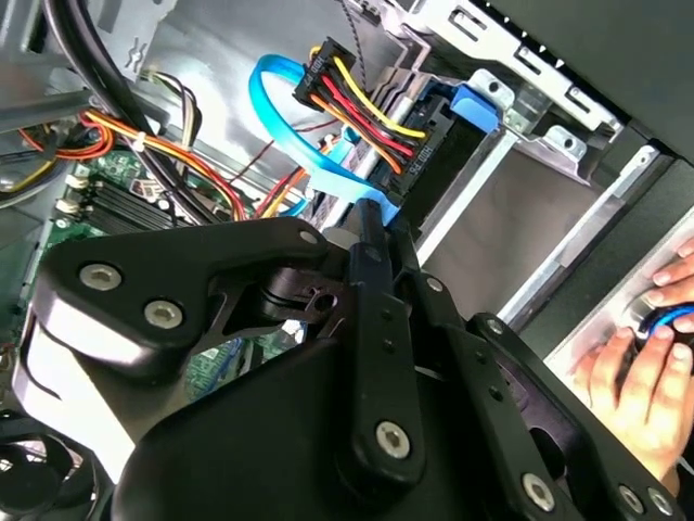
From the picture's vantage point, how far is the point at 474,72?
0.488ft

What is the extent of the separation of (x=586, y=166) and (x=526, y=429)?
116 mm

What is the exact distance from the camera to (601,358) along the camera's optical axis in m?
0.379

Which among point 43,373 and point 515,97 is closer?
point 43,373

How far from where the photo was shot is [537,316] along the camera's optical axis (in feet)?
0.554

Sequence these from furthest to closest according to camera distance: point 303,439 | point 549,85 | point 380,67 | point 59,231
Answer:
point 59,231
point 380,67
point 549,85
point 303,439

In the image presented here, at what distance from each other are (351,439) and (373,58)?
272mm

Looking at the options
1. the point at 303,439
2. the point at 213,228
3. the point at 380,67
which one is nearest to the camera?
the point at 303,439

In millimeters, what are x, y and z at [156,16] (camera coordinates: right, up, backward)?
(-98, 125, -221)

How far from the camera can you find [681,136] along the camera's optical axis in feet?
0.463

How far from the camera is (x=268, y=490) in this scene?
0.188 feet

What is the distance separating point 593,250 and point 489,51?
0.081 metres

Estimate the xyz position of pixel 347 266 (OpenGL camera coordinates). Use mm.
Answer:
(0, -2, -115)

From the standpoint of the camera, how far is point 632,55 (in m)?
0.131

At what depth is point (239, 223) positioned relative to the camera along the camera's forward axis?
0.103 meters

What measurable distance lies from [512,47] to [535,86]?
0.60 inches

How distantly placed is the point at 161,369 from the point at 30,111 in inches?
8.47

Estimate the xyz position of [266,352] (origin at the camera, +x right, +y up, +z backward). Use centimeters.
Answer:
(-6.6, -7.8, -35.7)

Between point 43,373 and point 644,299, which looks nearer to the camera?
point 43,373

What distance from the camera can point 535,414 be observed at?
0.331 ft

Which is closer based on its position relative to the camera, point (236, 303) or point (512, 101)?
point (236, 303)

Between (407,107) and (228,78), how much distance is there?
0.177 meters

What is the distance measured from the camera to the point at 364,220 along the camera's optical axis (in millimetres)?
138
